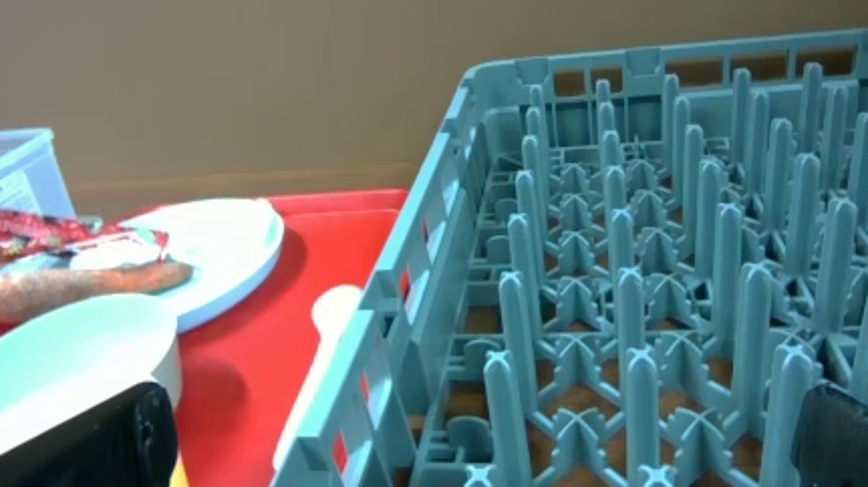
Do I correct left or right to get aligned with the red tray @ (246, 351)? left
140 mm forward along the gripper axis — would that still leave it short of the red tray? yes
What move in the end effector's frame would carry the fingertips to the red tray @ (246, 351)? 152 mm to the left, 198 mm down, 254 mm forward
